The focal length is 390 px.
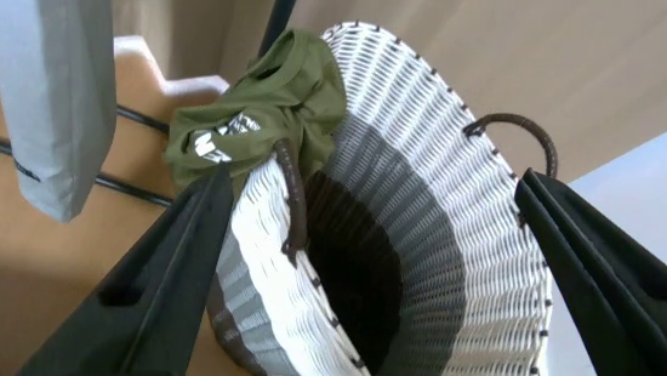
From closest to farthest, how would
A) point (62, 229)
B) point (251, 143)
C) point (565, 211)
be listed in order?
1. point (565, 211)
2. point (251, 143)
3. point (62, 229)

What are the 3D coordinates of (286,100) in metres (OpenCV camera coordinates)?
(-0.041, -0.078, 0.353)

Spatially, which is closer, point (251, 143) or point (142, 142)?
point (251, 143)

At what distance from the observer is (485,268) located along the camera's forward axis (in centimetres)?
53.7

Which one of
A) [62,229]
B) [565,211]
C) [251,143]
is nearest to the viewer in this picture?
[565,211]

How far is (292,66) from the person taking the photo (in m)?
0.349

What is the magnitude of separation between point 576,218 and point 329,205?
0.662 m

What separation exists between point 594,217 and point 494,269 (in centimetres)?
42.9

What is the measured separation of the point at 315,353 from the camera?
343mm

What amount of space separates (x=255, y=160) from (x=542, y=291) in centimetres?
35.6

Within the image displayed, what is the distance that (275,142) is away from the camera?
0.330 m

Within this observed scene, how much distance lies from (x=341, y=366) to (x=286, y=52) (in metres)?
0.279

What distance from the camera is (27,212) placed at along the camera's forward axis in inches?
25.29

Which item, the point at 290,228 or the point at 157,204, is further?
the point at 157,204

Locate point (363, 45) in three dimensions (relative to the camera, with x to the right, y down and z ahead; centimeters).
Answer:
(4.2, -19.6, 54.4)

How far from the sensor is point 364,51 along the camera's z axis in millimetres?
548

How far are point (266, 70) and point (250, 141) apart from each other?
0.083 meters

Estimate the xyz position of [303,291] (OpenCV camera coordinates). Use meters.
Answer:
(-0.025, 0.089, 0.336)

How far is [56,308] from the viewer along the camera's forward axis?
612mm

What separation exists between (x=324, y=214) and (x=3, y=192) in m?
0.532

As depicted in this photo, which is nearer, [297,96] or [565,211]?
[565,211]

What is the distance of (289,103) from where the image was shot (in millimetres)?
355

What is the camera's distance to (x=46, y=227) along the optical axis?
2.128 feet
